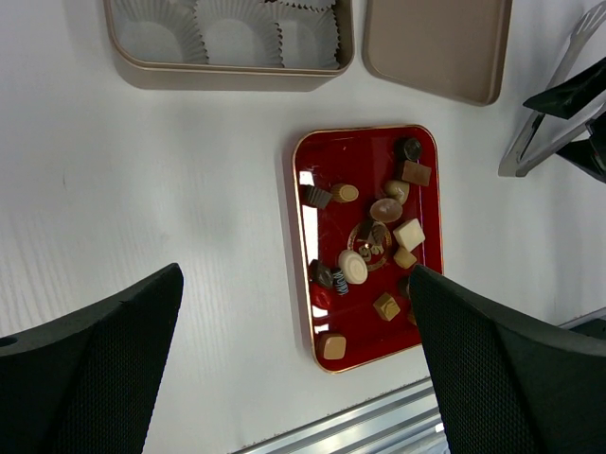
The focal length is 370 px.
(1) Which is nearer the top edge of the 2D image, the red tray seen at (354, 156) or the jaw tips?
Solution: the red tray seen at (354, 156)
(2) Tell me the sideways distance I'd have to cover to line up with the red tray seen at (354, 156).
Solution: right by 2.2 inches
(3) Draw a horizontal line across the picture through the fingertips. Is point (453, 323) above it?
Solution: no
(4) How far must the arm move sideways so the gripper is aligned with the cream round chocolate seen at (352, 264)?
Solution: right by 2.1 inches
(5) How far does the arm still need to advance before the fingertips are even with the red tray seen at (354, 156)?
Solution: approximately 8.5 inches
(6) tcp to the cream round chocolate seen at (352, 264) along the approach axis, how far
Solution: approximately 5.1 inches
